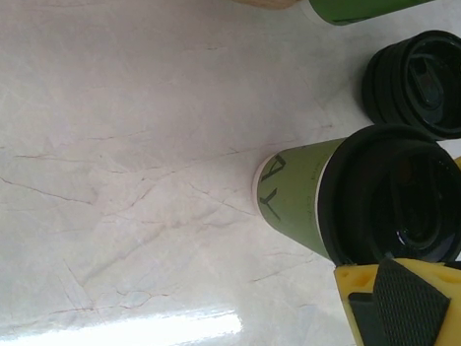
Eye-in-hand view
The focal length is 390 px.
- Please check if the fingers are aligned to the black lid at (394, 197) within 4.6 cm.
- no
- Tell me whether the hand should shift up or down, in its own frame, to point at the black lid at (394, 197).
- down
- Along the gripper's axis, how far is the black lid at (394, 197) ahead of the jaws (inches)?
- 3.3 in
